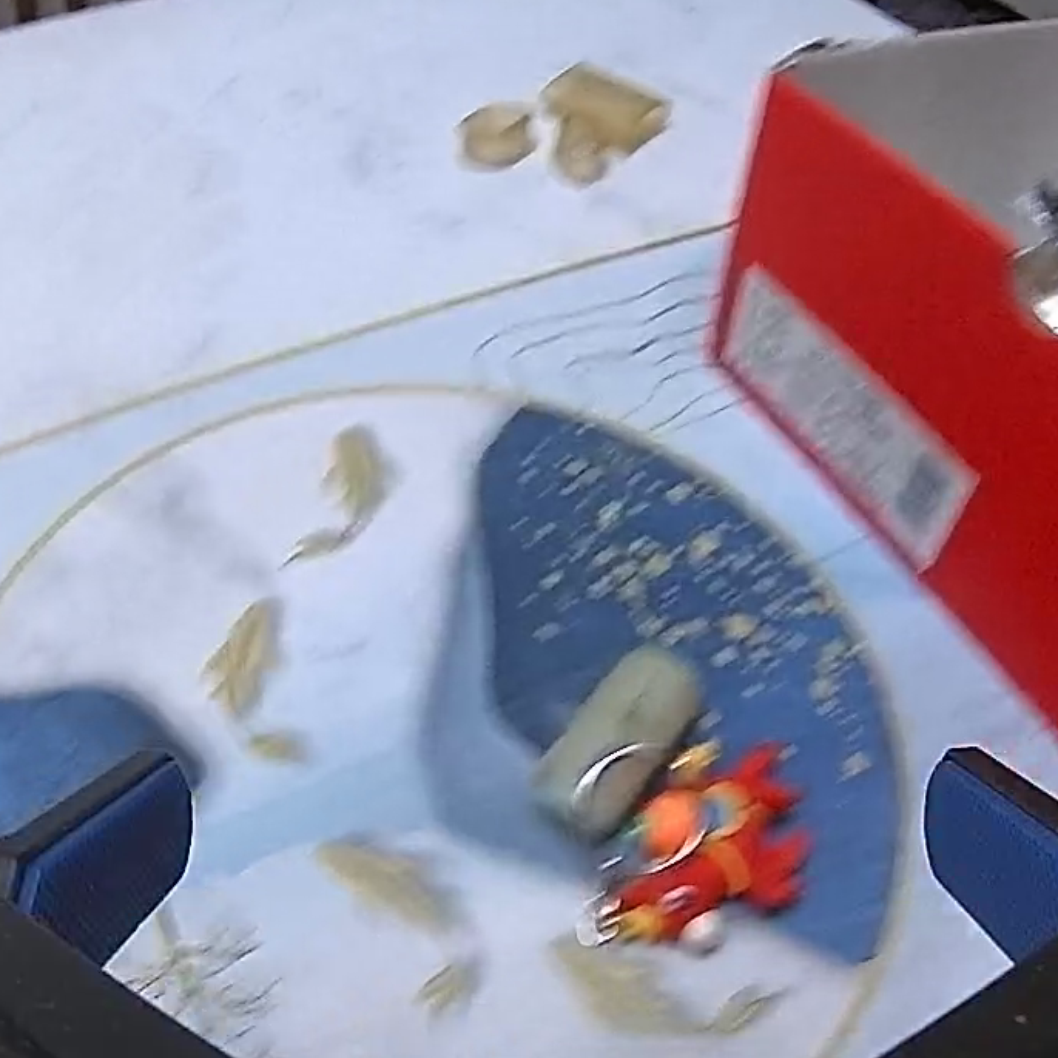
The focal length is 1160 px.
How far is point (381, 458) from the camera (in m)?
0.34
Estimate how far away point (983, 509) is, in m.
0.30
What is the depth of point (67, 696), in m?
0.28
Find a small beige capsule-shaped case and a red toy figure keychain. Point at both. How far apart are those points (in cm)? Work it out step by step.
Small beige capsule-shaped case: pixel (616, 731), depth ≈ 26.8 cm
Red toy figure keychain: pixel (705, 855), depth ≈ 25.2 cm
Offset across the image ≈ 3.3 cm
Depth offset = 26.8 − 25.2 = 1.6 cm
Distance = √(offset across the image² + depth offset²) = √(3.3² + 1.6²) = 3.7 cm
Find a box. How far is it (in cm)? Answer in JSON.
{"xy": [1037, 506], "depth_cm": 27.8}
